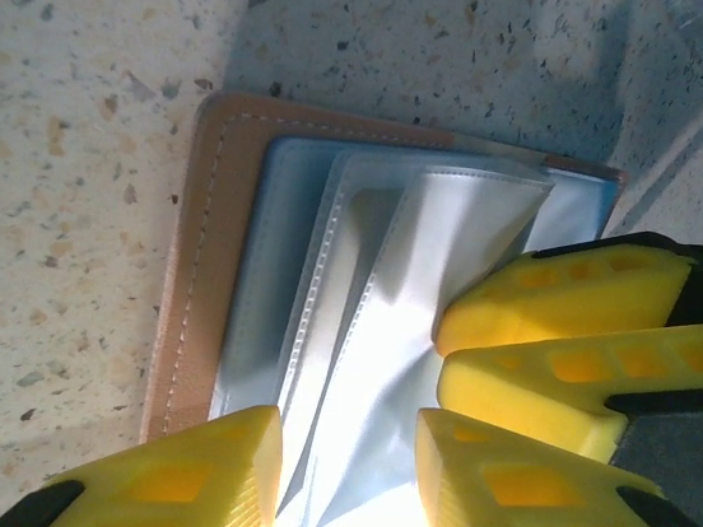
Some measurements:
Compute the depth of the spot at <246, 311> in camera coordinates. approximately 91 mm
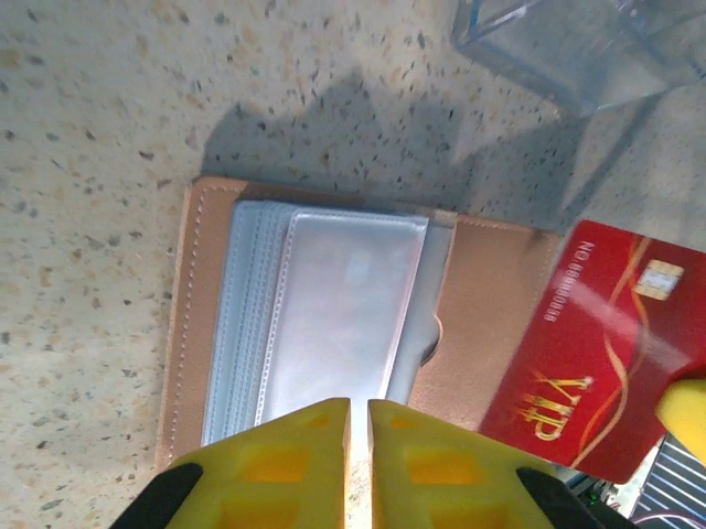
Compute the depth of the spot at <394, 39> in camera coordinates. approximately 134 mm
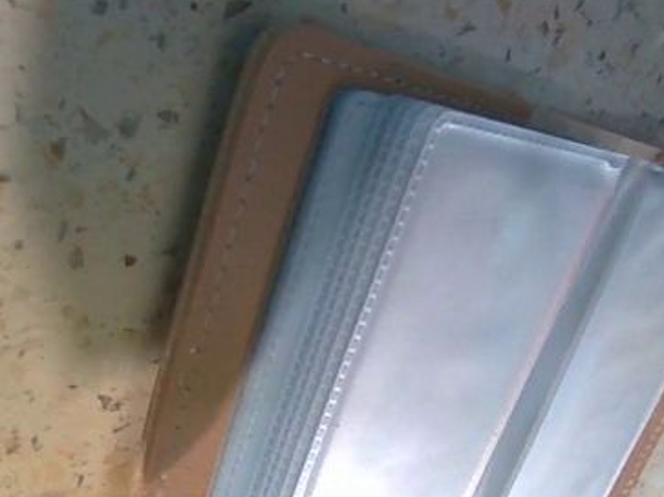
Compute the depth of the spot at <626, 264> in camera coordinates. approximately 148 mm
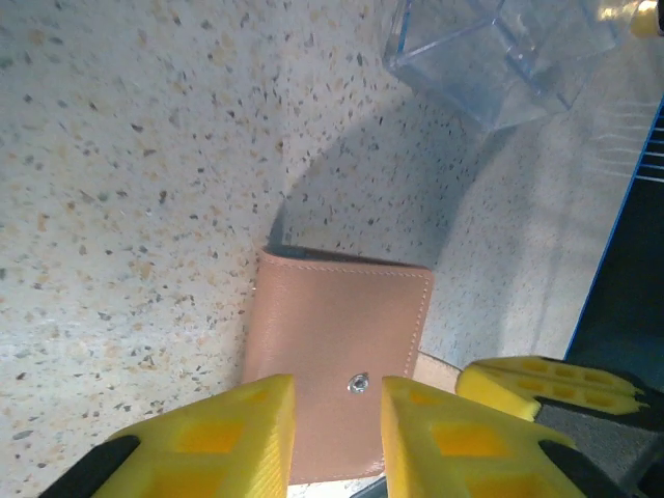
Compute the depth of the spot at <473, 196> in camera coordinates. approximately 267 mm
